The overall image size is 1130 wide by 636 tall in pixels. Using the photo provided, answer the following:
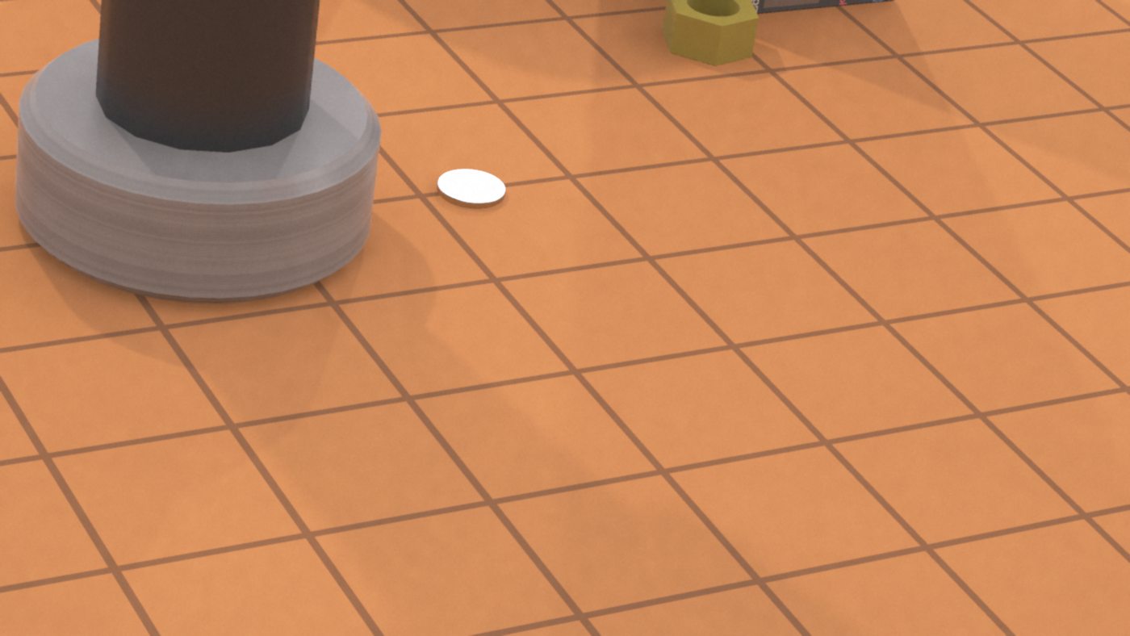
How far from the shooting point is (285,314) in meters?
0.791

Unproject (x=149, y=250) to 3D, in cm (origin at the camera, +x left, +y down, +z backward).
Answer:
(10.3, -1.7, -77.8)

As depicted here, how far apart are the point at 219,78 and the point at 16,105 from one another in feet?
0.373

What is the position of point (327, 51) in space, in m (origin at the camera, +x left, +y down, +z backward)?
(0.070, -0.079, -0.922)

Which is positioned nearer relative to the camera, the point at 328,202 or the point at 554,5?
the point at 328,202

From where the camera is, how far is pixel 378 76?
91.3cm

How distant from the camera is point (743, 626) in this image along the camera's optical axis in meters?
0.701

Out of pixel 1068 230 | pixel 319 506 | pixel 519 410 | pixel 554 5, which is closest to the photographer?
pixel 319 506

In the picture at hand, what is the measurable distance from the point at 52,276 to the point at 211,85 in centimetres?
6.5

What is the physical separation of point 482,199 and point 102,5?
12.3cm

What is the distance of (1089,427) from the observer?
0.795 m

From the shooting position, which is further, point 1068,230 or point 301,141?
point 1068,230

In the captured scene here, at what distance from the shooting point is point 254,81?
78.0 centimetres

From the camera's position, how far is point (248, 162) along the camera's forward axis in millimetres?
784

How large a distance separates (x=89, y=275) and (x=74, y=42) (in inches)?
5.40

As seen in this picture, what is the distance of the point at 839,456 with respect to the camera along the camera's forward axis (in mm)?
768

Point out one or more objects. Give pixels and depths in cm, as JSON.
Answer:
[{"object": "coin", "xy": [470, 189], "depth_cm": 85.7}]

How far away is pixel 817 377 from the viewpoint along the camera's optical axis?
0.799 metres
